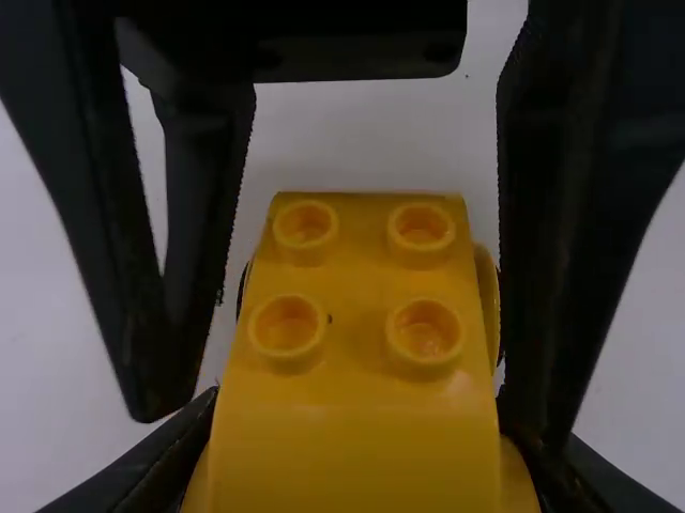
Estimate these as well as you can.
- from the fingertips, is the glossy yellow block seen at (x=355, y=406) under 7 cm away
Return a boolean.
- true
